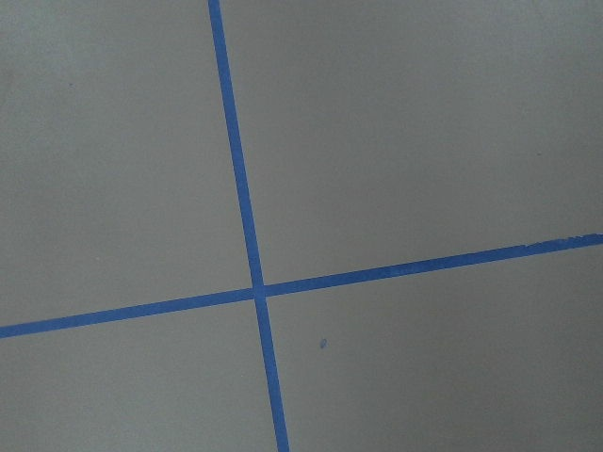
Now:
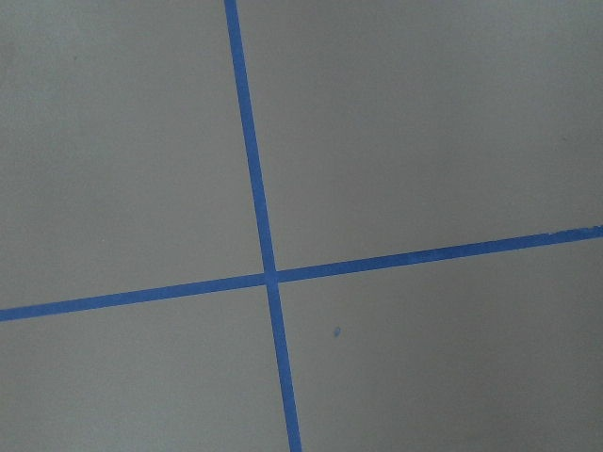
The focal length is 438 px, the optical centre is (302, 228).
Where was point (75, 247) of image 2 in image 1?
[71, 265]
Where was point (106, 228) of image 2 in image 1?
[101, 246]
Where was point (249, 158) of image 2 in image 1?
[236, 177]
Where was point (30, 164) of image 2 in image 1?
[28, 186]
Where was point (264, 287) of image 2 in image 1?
[252, 302]
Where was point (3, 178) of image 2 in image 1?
[2, 200]
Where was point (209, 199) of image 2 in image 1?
[199, 217]
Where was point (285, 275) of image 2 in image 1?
[272, 289]
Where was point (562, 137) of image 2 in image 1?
[536, 152]
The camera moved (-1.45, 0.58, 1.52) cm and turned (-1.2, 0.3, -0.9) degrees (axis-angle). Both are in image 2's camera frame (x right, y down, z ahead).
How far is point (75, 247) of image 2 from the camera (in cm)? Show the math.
Same point in image 1: (71, 265)
Lens distortion: small
Without the rotation = (71, 265) rotated by (1.2, -0.3, 0.9) degrees = (68, 252)
Parallax in x = 68 − 75 = -7 px, too small to triangulate
Depth by eye ≈ 38.1 cm
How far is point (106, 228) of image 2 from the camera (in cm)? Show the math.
Same point in image 1: (101, 246)
Lens distortion: small
Without the rotation = (101, 246) rotated by (1.2, -0.3, 0.9) degrees = (98, 234)
Parallax in x = 98 − 106 = -8 px, too small to triangulate
Depth by eye ≈ 37.9 cm
